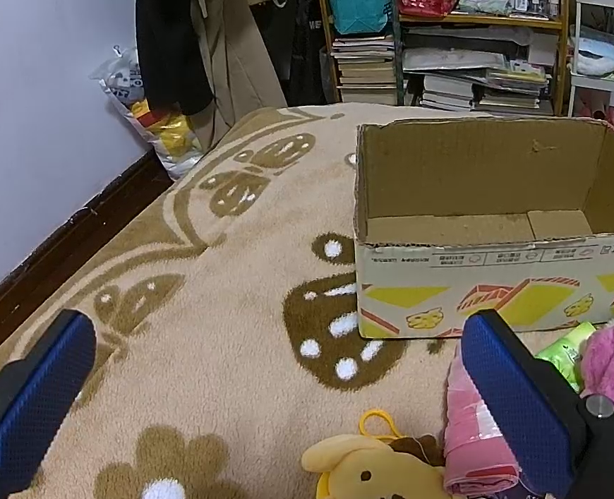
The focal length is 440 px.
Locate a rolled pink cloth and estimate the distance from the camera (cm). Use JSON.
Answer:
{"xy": [476, 441], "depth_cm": 22.7}

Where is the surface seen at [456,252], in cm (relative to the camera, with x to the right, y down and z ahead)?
(9.1, 0.3, 25.6)

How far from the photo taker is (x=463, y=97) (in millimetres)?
1145

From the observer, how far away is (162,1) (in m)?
0.945

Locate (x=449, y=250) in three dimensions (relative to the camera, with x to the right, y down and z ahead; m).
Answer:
(0.086, 0.002, 0.256)

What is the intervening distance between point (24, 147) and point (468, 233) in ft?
3.645

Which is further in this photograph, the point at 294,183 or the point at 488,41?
the point at 488,41

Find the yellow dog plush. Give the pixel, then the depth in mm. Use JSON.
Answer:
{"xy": [384, 494], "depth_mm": 219}

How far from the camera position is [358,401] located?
0.311 metres

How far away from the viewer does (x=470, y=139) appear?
35.5 centimetres

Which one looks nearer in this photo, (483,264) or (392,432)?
(483,264)

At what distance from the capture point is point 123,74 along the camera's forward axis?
108.3cm

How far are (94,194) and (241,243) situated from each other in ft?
3.286

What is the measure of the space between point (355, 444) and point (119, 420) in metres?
0.186

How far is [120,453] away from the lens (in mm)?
286

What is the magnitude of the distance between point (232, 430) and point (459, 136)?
0.989 ft

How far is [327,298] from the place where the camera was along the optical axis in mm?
372

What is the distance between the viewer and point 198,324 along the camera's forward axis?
0.376m

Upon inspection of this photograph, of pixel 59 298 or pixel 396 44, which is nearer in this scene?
pixel 59 298
